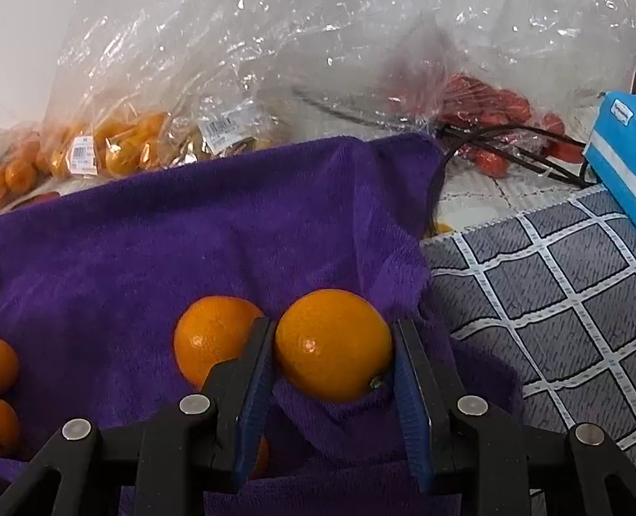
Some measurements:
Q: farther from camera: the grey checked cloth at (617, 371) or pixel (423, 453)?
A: I think the grey checked cloth at (617, 371).
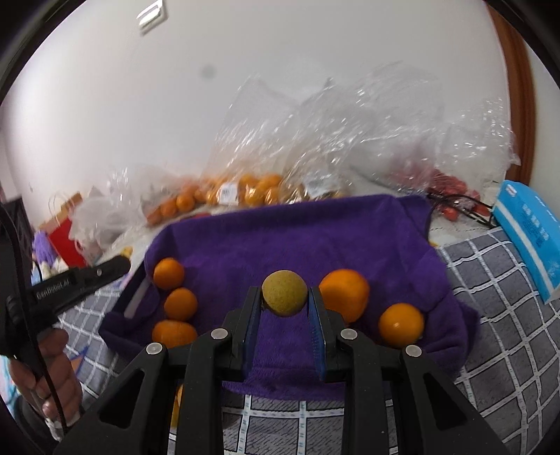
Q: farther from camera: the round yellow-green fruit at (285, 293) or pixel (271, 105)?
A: I think pixel (271, 105).
